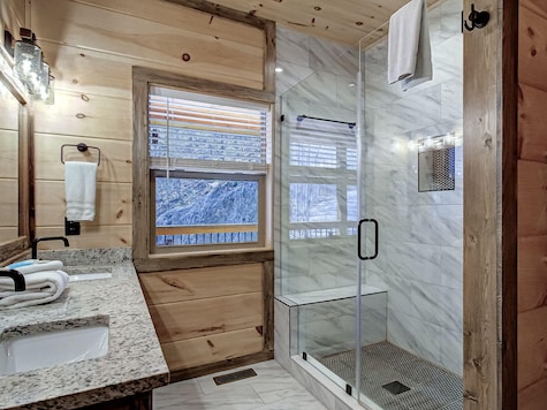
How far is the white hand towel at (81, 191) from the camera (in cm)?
217.6
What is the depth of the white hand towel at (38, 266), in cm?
155.7
